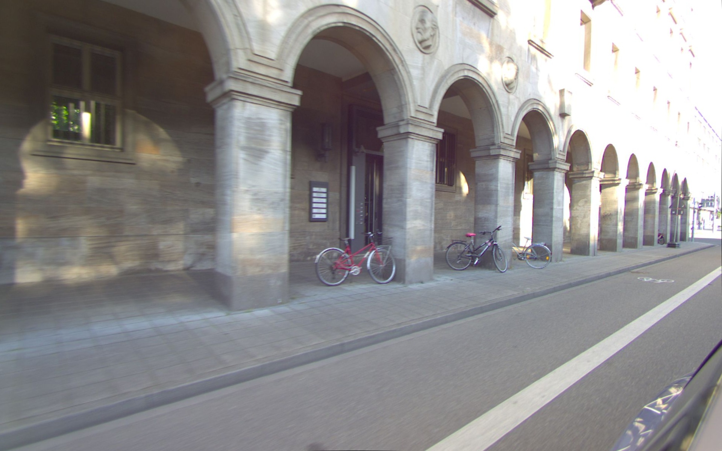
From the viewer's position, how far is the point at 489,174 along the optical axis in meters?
10.2

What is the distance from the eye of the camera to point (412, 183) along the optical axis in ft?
25.1

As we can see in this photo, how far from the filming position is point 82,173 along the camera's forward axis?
6.88 meters

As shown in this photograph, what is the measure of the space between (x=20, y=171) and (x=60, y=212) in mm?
839

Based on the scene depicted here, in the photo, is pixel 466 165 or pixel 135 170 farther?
pixel 466 165

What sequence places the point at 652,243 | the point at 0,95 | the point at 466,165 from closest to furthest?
1. the point at 0,95
2. the point at 466,165
3. the point at 652,243

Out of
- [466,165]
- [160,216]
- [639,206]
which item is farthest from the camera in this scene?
[639,206]

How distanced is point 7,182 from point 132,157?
1.90m

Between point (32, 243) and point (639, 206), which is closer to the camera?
point (32, 243)

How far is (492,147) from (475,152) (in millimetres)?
537

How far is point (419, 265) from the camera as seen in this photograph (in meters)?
7.86

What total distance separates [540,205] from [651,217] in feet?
48.1

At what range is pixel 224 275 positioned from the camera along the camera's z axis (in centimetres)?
545

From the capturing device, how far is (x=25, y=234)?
6.38 m

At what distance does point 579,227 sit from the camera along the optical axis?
594 inches

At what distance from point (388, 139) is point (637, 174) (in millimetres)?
18151

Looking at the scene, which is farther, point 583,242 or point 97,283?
point 583,242

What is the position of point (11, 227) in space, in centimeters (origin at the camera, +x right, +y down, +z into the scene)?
(-580, 11, 629)

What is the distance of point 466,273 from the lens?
8.94 m

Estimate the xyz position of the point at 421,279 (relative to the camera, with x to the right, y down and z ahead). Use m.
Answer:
(1.38, 1.19, 7.91)

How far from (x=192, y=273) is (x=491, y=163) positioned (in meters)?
7.86

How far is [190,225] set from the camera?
814cm

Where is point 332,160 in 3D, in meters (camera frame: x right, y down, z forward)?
(-0.67, -1.65, 10.58)
